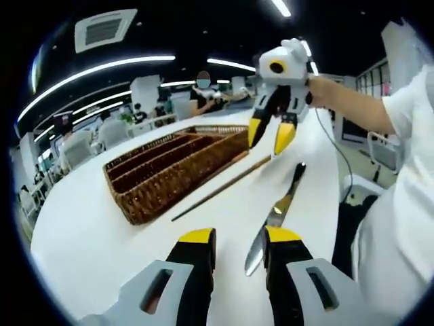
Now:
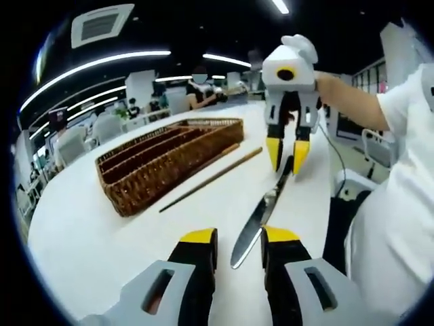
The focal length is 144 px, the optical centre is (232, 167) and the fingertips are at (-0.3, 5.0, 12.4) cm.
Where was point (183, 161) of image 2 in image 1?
[194, 170]
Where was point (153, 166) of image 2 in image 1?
[164, 175]
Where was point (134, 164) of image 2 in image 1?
[144, 172]
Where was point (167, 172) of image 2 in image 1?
[179, 181]
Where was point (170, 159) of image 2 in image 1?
[181, 168]
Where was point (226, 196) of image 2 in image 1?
[238, 205]
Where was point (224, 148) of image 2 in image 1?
[233, 156]
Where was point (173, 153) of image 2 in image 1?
[184, 162]
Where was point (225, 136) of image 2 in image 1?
[234, 144]
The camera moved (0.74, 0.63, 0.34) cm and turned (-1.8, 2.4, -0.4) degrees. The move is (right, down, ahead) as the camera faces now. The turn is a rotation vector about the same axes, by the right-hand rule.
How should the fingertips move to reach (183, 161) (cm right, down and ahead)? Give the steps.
Same point in image 1: (194, 170)
Lens distortion: small
Corrected for the turn = (194, 170) rotated by (1.8, -2.4, 0.4) degrees = (187, 165)
Parallax in x = 187 - 183 = 4 px, too small to triangulate
Depth: about 22.0 cm
Right of the camera: about -7.9 cm
Down from the camera: about -1.0 cm
Offset = (right, down, depth) - fingertips = (-7.9, -1.0, 22.0) - (-0.3, 5.0, 12.4) = (-7.6, -6.0, 9.6) cm
If I closed now, would that point be between the fingertips? no
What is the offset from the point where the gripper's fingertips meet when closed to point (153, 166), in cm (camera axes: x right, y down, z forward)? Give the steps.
Same point in image 1: (164, 175)
Lens distortion: too large to triangulate
Depth: about 17.5 cm
Right of the camera: about -10.8 cm
Down from the camera: about -0.1 cm
Offset = (right, down, depth) - fingertips = (-10.8, -0.1, 17.5) - (-0.3, 5.0, 12.4) = (-10.5, -5.1, 5.1) cm
If I closed now, would that point be between the fingertips? no
